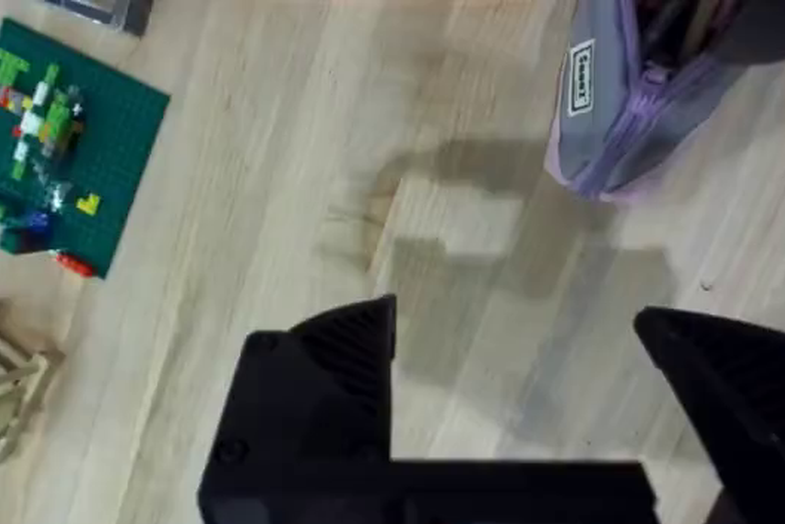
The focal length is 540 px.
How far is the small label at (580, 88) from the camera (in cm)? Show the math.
Real span ≈ 4.3 cm
Edges: (580, 113), (581, 44)
Span in the image = sqrt((581 - 580)^2 + (113 - 44)^2) = 69 px
Depth = focal length * real span / span in the image = 540 * 4.3 / 69 = 33.7 cm
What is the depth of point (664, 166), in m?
0.360
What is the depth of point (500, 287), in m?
0.391
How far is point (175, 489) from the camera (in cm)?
46.8
